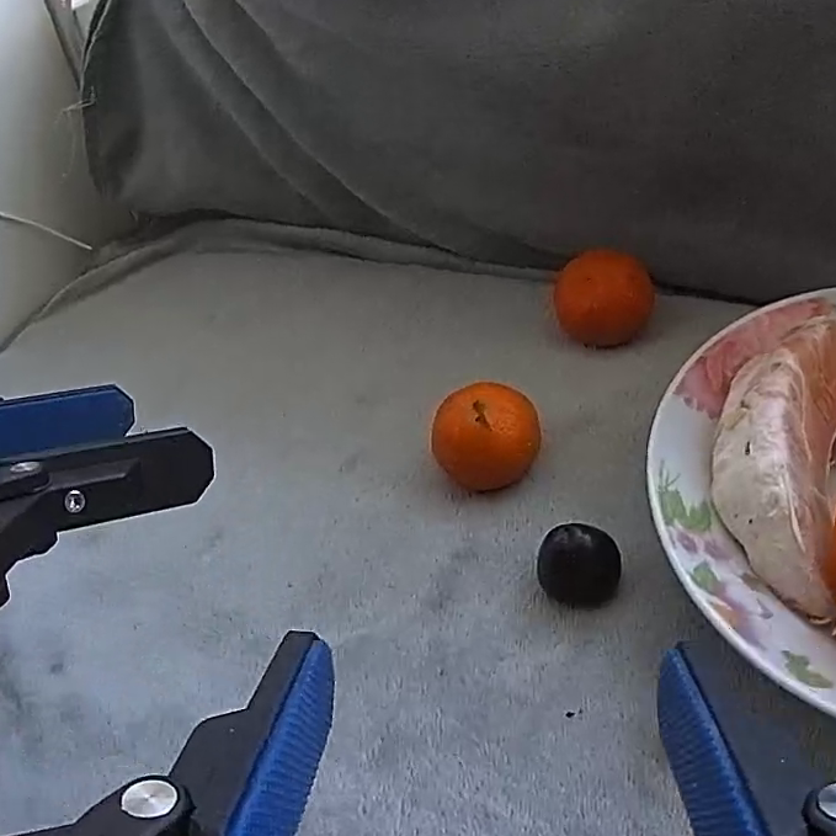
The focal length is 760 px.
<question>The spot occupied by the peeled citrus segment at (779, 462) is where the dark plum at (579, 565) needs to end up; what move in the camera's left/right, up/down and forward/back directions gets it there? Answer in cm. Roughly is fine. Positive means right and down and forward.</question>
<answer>5, -3, -2</answer>
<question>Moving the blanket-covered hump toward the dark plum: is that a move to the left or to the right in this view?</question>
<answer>left</answer>
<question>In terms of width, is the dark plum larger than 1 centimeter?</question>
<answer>Yes.</answer>
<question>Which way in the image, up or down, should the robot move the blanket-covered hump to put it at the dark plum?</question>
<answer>down</answer>
